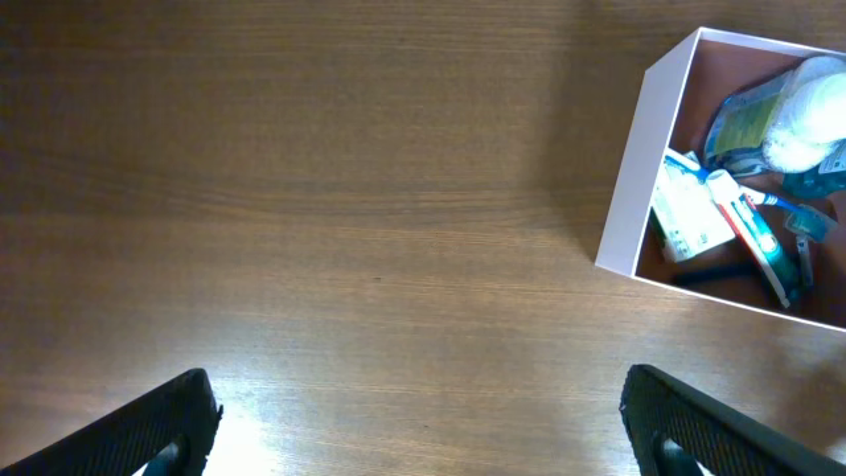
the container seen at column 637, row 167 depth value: 36 cm
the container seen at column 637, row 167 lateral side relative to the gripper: Right
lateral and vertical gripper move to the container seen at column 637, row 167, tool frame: 18 cm right, 3 cm down
